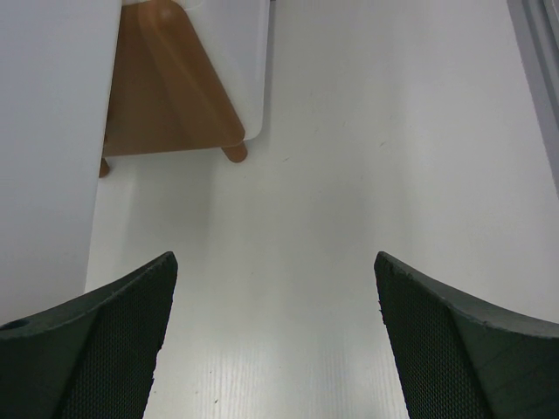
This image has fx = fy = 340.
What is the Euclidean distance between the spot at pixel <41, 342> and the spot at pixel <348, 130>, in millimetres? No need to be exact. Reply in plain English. The real-world distance between the spot at pixel <41, 342> and the spot at pixel <348, 130> is approximately 470 millimeters.
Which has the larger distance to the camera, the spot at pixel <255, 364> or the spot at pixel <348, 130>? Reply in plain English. Checking the spot at pixel <255, 364> against the spot at pixel <348, 130>, the farther from the camera turns out to be the spot at pixel <348, 130>.
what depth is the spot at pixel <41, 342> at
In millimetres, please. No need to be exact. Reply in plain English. The spot at pixel <41, 342> has a depth from the camera of 64 millimeters.
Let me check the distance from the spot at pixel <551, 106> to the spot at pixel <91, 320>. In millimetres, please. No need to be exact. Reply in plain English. Between the spot at pixel <551, 106> and the spot at pixel <91, 320>, the distance is 573 millimeters.
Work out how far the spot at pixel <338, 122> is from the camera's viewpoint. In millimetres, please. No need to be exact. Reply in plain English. The spot at pixel <338, 122> lies at roughly 497 millimeters from the camera.
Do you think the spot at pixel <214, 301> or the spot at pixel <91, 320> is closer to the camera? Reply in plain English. Measured from the camera, the closer of the spot at pixel <214, 301> and the spot at pixel <91, 320> is the spot at pixel <91, 320>.
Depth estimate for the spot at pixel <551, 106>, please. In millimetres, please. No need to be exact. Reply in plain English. The distance from the camera to the spot at pixel <551, 106> is 448 millimeters.
